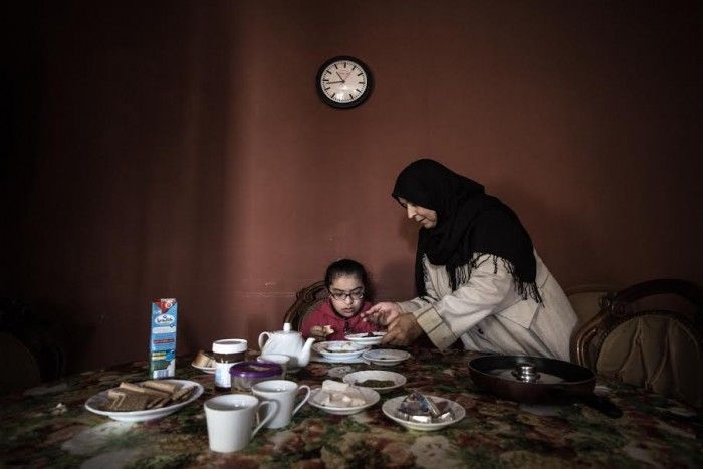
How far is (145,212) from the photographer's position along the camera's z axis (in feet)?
8.87

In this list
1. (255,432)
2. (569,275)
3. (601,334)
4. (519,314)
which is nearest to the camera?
(255,432)

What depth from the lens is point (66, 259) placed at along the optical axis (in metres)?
2.70

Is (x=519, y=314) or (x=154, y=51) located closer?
(x=519, y=314)

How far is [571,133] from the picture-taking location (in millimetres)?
2523

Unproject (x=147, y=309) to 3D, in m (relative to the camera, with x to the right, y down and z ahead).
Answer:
(-1.37, 0.50, 2.65)

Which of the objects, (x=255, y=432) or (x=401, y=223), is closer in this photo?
(x=255, y=432)

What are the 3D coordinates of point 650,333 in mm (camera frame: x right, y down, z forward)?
(1071, 356, 1422)

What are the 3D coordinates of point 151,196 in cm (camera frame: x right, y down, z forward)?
(-137, -26, 271)

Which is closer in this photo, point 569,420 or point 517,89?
point 569,420

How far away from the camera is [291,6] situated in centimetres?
273

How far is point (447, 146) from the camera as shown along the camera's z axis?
2.60 m

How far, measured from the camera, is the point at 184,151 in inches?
107

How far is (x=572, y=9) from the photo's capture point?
256 centimetres

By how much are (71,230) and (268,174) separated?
4.61 feet

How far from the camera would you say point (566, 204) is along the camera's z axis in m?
2.49

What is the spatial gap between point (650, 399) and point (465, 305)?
27.8 inches

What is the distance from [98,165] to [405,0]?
2.39 m

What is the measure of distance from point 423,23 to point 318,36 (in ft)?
2.33

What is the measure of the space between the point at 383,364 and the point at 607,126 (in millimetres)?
2175

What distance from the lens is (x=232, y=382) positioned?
93 centimetres

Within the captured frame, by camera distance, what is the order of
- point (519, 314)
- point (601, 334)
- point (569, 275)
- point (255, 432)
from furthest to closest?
point (569, 275), point (519, 314), point (601, 334), point (255, 432)

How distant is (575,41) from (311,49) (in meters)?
1.72
